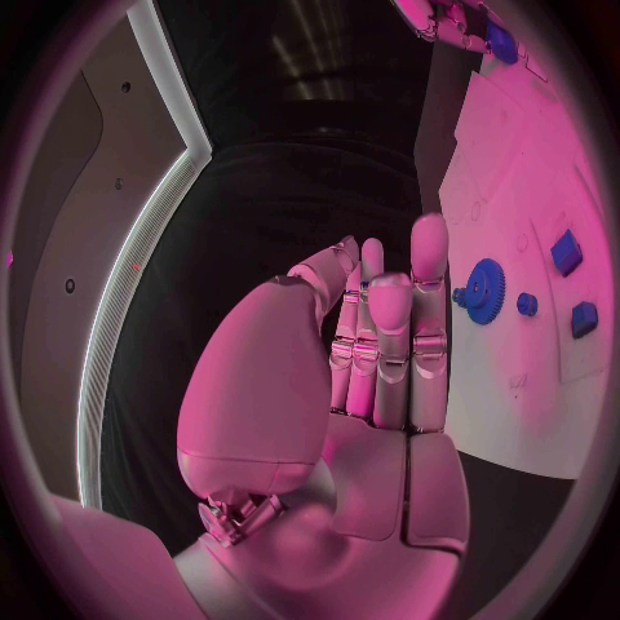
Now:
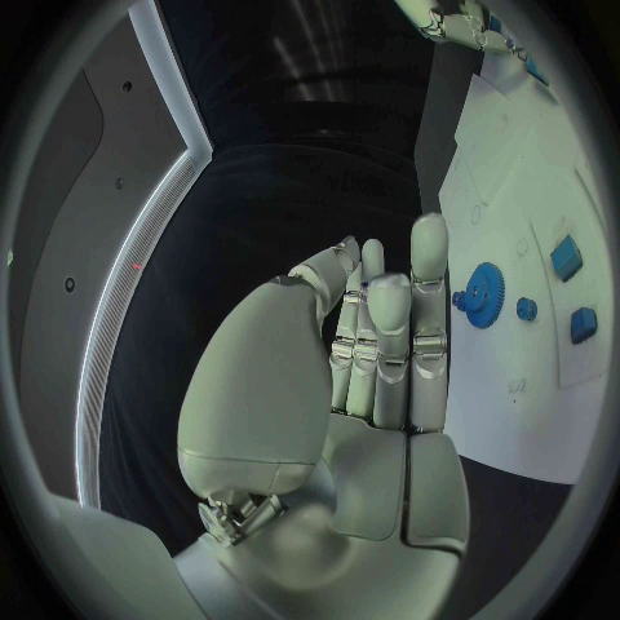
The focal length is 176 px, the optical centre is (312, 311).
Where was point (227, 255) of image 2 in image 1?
[227, 254]
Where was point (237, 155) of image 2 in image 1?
[236, 154]
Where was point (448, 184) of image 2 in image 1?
[448, 180]
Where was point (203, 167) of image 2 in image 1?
[202, 166]
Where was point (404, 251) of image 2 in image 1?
[404, 249]
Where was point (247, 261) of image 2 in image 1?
[246, 260]
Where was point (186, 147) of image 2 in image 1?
[185, 147]
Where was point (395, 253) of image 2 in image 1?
[395, 250]
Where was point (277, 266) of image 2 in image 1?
[275, 266]
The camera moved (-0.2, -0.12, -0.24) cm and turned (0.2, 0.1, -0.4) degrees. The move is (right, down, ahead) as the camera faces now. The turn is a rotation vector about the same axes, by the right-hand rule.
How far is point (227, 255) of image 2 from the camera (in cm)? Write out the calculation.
In image 1: (227, 254)
Lens distortion: too large to triangulate
Estimated depth: about 77.7 cm
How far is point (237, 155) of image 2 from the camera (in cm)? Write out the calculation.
In image 1: (236, 154)
Lens distortion: too large to triangulate
Estimated depth: about 108.5 cm
